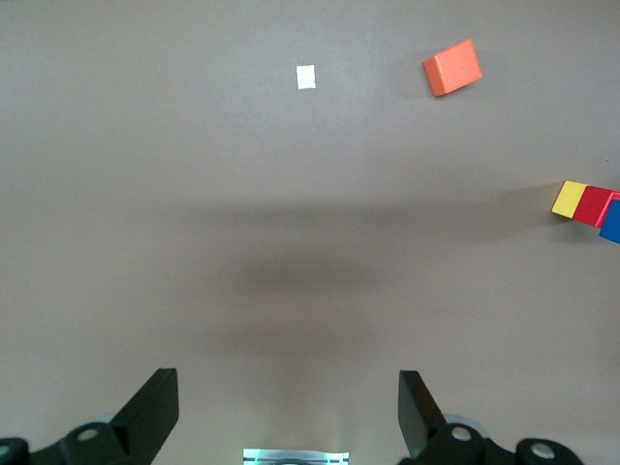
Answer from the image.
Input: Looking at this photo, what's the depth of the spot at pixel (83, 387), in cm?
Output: Roughly 66.1 cm.
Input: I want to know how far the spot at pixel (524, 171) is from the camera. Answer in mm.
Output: Roughly 549 mm.
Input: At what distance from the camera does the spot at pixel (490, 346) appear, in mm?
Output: Roughly 635 mm.
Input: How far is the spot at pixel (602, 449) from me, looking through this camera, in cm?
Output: Roughly 69.9 cm.
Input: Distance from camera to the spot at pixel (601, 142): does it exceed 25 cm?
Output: Yes.
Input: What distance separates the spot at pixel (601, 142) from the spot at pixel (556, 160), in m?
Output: Roughly 0.064 m.
